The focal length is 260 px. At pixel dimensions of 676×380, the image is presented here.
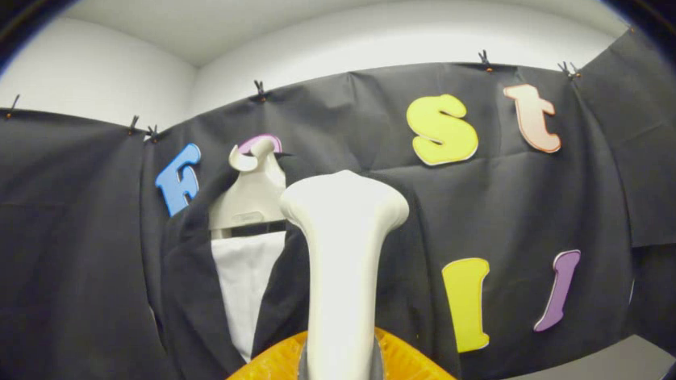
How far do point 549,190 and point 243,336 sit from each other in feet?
2.648

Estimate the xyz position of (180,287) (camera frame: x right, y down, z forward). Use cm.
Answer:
(-20.2, 13.2, 26.1)

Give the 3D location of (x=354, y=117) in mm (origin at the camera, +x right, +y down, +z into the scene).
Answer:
(48, -254, 759)

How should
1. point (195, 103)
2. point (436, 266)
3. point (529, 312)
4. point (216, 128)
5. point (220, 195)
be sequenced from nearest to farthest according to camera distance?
point (436, 266)
point (220, 195)
point (529, 312)
point (216, 128)
point (195, 103)

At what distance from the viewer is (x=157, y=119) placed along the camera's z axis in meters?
1.430

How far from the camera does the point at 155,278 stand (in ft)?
2.350

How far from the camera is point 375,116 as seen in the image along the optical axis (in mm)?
738

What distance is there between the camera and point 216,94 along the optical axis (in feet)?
5.097

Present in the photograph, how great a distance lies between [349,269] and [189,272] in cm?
25.8

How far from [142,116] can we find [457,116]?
1.788 meters

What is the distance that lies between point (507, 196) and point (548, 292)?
353 millimetres

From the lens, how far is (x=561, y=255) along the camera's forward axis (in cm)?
51.0

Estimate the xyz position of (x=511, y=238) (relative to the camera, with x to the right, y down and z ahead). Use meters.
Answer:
(0.463, 0.129, 0.568)

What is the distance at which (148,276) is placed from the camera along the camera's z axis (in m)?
0.713

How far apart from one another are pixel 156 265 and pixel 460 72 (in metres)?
1.300

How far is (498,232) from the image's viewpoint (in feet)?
1.908

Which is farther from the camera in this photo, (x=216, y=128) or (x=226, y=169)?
(x=216, y=128)

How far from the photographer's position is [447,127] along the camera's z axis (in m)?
0.676

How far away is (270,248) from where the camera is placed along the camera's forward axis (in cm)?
27.4

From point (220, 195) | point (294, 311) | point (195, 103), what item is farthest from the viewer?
point (195, 103)

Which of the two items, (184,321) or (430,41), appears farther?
(430,41)

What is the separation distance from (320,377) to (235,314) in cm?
23.4

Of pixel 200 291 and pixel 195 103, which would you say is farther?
pixel 195 103
